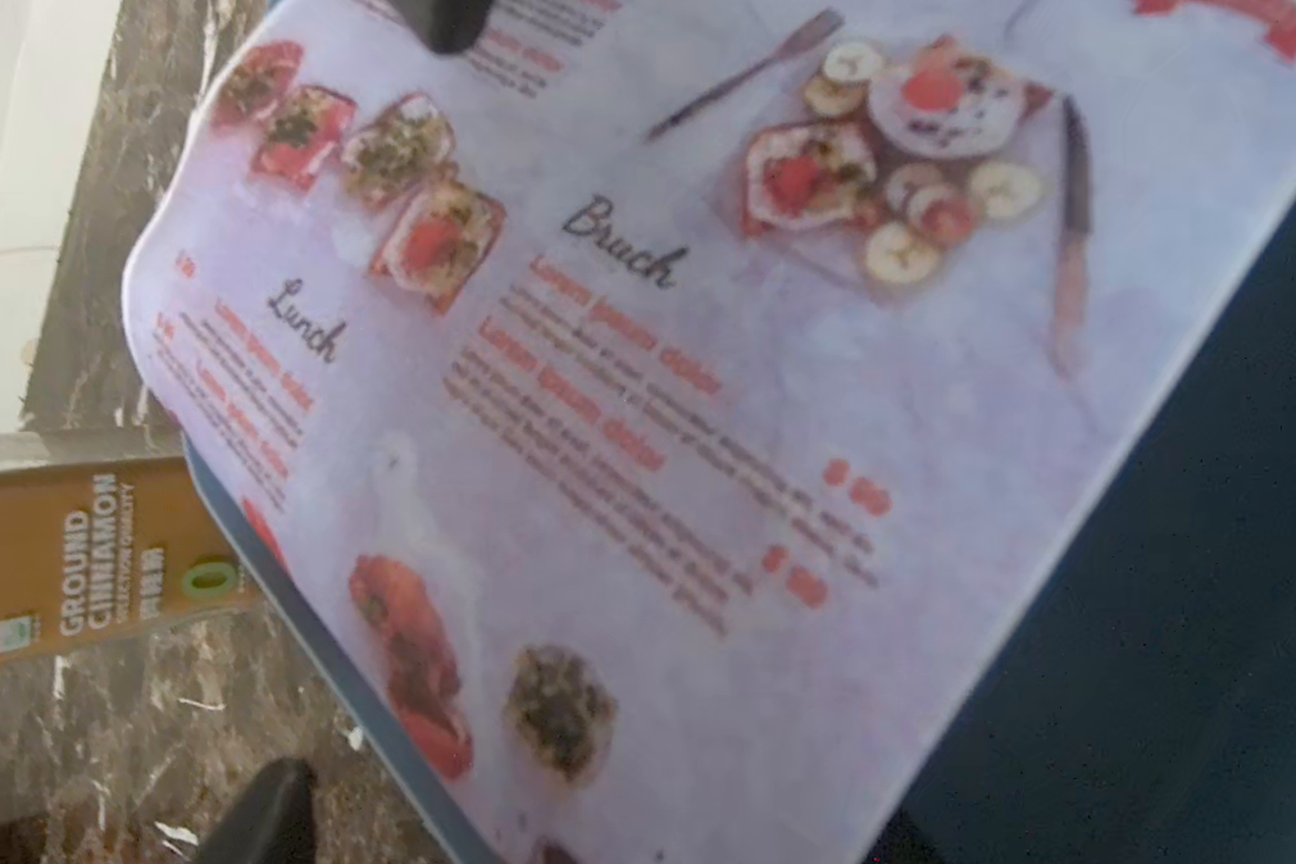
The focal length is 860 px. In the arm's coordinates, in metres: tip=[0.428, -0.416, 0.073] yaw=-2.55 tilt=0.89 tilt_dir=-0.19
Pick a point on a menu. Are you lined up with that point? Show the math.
Menu: at (664, 336)
Spot straight below the gripper: (565, 804)
Offset right in the picture ≈ 0.012 m
Offset up in the picture ≈ 0.048 m
Picture right, in the arm's axes = (cos(yaw), sin(yaw)) = (cos(-2.55), sin(-2.55)) = (-0.830, -0.558)
Picture up, in the arm's axes = (-sin(yaw), cos(yaw)) = (0.558, -0.830)
Move = offset right · picture right + offset up · picture up = 0.012 · (-0.830, -0.558) + 0.048 · (0.558, -0.830) = (0.017, -0.047) m
New position = tip + move = (0.428, -0.416) + (0.017, -0.047) = (0.445, -0.463) m
Length of the move = √(0.017² + (-0.047)²) = 0.050 m
Lined up (within 0.02 m)? 0.050 ≥ 0.02, so no
